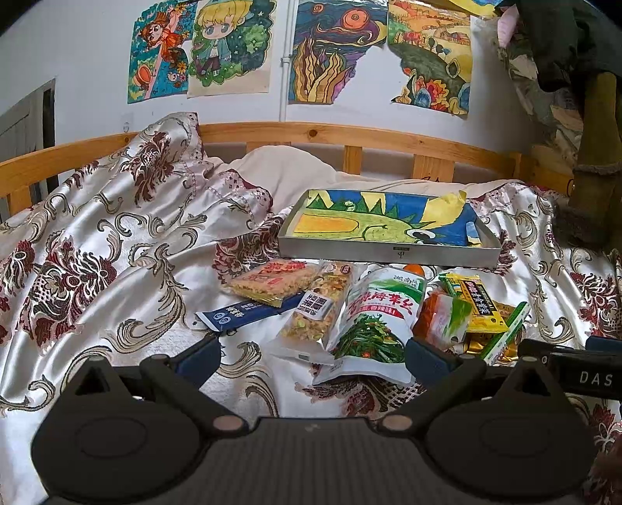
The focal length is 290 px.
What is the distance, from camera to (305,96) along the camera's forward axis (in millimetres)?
698

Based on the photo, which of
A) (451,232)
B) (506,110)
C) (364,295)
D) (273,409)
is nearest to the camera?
(273,409)

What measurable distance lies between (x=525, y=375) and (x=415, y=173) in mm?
739

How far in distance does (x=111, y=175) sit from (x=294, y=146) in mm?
468

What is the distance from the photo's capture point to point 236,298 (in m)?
0.322

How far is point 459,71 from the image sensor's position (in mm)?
610

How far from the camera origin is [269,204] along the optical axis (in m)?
0.577

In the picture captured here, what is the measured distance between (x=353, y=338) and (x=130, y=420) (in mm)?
197

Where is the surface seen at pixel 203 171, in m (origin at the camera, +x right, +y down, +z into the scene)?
(-0.236, -0.215, 0.565)

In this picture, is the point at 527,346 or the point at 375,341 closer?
the point at 527,346

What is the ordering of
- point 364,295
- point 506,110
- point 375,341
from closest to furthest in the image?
point 375,341
point 364,295
point 506,110

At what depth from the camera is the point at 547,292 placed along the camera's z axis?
1.106 feet

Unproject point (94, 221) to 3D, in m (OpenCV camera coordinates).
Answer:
(-0.300, -0.068, 0.309)

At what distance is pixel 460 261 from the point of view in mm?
396

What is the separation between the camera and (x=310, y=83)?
67.8 cm

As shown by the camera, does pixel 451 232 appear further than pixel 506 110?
No

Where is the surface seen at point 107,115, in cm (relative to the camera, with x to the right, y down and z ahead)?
(-73.8, -55.5, 72.2)

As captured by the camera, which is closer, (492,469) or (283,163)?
(492,469)

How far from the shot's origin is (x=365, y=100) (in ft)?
2.266

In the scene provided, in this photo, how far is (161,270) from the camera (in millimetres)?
290

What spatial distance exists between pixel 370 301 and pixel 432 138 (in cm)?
60.8

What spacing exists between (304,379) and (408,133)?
68.1 centimetres

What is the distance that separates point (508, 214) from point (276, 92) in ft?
2.208
